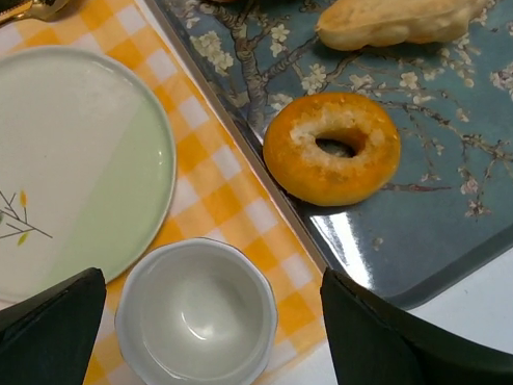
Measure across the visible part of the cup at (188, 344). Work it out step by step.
Real span ≈ 7.8 cm
Edge pixels: (127, 362), (277, 319)
Span in pixels = √((277 − 127)² + (362 − 319)²) = 156 px
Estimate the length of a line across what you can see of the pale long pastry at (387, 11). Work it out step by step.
Real span ≈ 11.8 cm
Edge pixels: (319, 18), (487, 3)
Span in pixels = √((487 − 319)² + (18 − 3)²) = 169 px
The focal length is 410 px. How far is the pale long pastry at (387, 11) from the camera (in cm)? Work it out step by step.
Depth = focal length × real span ÷ span in pixels = 410 × 11.8 ÷ 169 = 28.6 cm
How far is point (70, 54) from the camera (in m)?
0.34
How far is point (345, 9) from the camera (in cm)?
30.4
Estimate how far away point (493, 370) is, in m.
0.06
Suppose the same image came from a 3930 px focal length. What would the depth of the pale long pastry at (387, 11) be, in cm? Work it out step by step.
Depth = focal length × real span ÷ span in pixels = 3930 × 11.8 ÷ 169 = 274.4 cm
